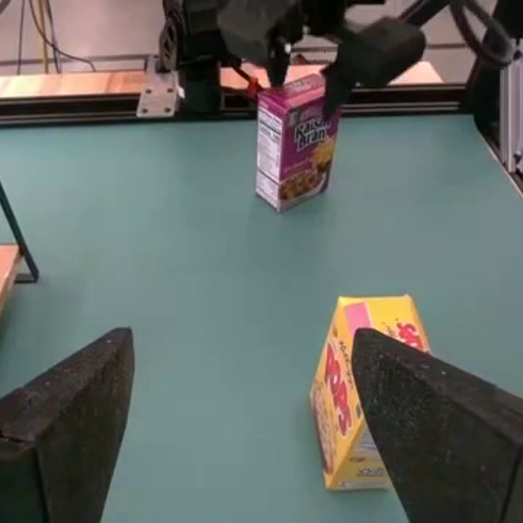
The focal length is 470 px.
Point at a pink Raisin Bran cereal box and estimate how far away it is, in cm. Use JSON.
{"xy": [295, 147], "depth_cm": 45.9}
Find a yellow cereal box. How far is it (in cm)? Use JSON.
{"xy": [353, 469], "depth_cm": 28.7}
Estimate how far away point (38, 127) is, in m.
0.639
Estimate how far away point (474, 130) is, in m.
0.597
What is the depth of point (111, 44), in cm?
283.4
